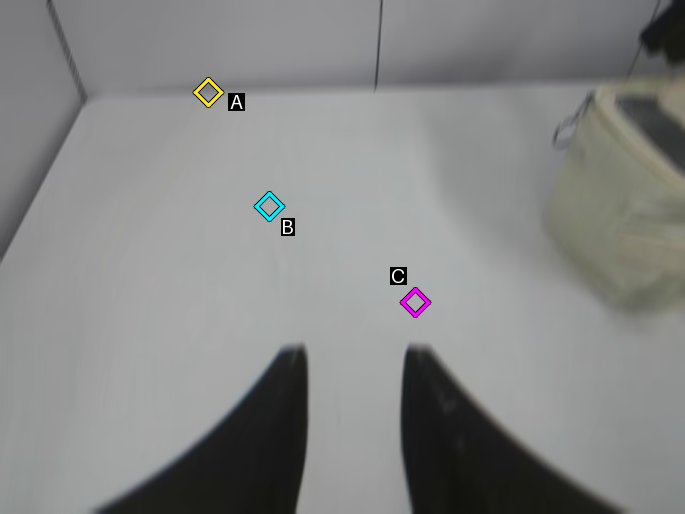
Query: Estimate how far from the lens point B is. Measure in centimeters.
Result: It's 54 cm away.
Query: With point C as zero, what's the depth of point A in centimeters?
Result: About 25 cm further away.
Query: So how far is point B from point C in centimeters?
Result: It's about 18 cm.
